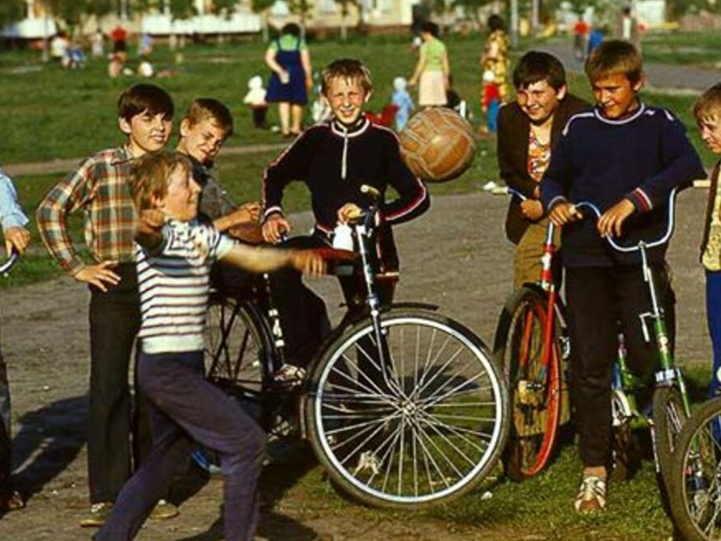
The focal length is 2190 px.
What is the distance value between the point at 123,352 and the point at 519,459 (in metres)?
1.70

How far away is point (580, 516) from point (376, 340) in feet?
3.42

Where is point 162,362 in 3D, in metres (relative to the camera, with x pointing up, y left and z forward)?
(-0.32, 0.69, 7.64)

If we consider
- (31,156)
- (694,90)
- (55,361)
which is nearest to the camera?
(55,361)

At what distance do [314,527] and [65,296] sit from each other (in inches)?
328

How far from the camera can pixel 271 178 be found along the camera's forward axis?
30.8 ft

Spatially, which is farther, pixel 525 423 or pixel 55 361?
pixel 55 361

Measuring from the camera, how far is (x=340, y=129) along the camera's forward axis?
9339mm

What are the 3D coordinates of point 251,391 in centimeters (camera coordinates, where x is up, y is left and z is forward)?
(-52, 47, 942)

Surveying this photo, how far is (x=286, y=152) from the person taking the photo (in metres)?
9.48

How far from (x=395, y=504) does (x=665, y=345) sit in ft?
4.22

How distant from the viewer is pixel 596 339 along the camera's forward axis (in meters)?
8.48

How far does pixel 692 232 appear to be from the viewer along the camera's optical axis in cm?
1926

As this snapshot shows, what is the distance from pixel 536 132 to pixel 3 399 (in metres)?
2.58

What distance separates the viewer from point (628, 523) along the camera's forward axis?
27.1 ft

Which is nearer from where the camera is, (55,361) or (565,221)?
(565,221)

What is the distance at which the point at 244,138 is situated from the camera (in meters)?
34.5

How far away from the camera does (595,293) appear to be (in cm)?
848

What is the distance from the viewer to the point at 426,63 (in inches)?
1199

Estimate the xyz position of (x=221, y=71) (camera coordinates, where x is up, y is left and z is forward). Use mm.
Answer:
(6203, 4339, 68118)

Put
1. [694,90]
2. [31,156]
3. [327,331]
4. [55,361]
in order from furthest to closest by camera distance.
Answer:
1. [694,90]
2. [31,156]
3. [55,361]
4. [327,331]

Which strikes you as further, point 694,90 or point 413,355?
point 694,90

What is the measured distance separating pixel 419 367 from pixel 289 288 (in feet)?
2.82
